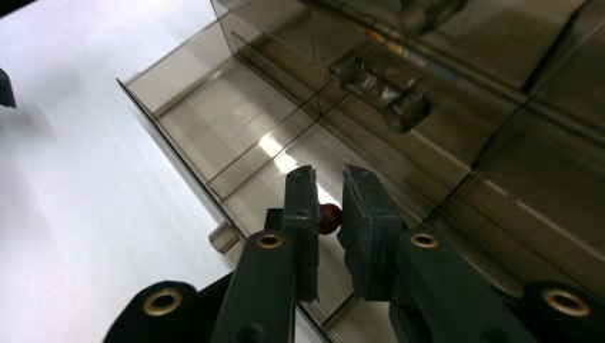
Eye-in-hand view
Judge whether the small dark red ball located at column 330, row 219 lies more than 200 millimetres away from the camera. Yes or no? No.
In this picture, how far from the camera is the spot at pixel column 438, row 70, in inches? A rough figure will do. The spot at pixel column 438, row 70 sits about 3 inches away.
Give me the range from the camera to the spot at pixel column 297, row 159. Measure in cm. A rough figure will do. The camera is 15 centimetres from the spot at pixel column 297, row 159.
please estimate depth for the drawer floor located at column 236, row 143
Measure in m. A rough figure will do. Depth: 0.16 metres.
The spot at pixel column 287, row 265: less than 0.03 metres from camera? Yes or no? No.
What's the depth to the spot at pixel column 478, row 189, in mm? I'd say 100 millimetres.
